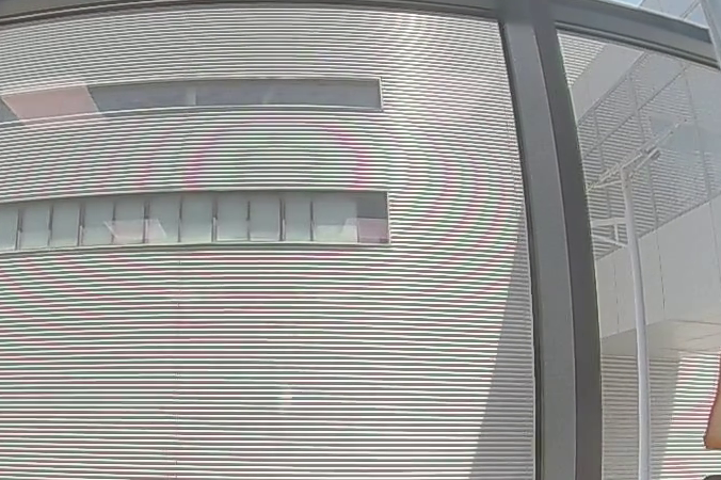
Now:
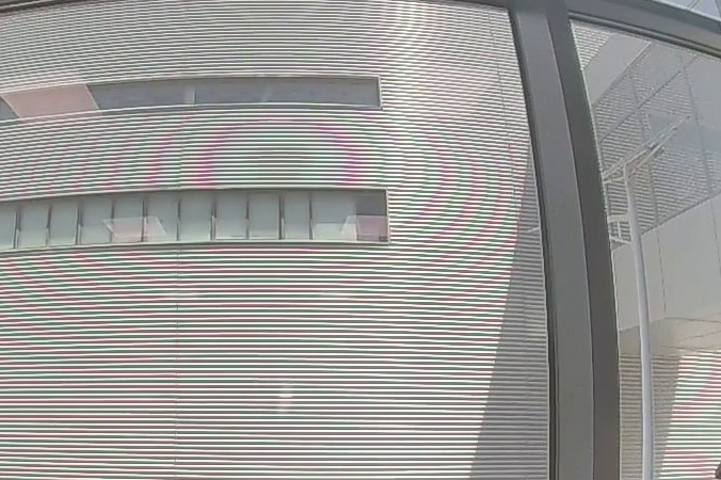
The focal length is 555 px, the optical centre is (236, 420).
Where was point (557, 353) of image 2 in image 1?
[544, 356]
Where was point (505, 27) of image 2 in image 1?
[495, 36]
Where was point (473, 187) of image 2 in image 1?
[463, 193]
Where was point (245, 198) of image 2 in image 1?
[247, 200]
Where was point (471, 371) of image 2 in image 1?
[470, 371]
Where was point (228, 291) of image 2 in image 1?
[225, 295]
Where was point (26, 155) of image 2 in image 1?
[31, 153]
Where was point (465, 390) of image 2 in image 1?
[464, 390]
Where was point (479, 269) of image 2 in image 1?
[478, 273]
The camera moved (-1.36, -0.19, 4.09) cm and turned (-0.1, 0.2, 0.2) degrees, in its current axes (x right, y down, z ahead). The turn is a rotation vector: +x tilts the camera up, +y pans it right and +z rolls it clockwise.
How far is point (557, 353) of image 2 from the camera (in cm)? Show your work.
Same point in image 1: (544, 356)
Lens distortion: too large to triangulate
Estimated depth: about 112.0 cm
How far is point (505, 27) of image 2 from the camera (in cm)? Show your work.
Same point in image 1: (495, 36)
Lens distortion: too large to triangulate
Estimated depth: about 116.7 cm
